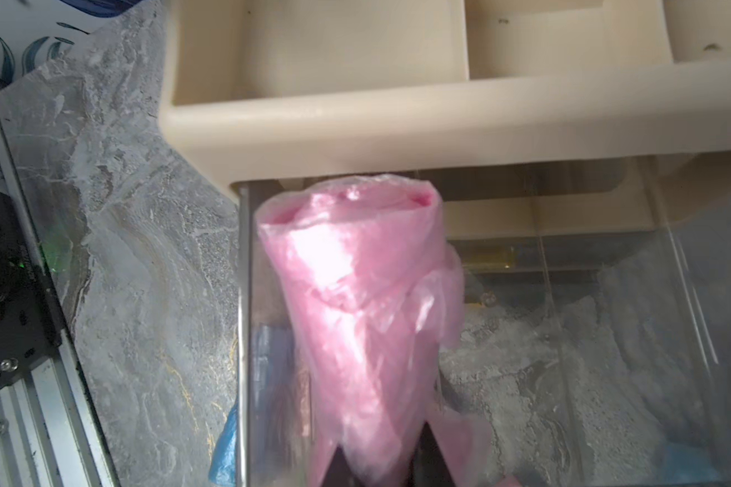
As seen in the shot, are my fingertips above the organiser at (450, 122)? No.
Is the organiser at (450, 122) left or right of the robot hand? Right, I think.
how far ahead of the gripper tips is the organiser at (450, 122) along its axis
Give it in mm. Roughly 43 mm ahead of the tips.
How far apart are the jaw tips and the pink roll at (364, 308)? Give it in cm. 4.2 cm in a straight line.
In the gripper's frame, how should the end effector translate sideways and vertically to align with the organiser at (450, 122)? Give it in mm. It's 16 mm right and 67 mm up in the gripper's frame.
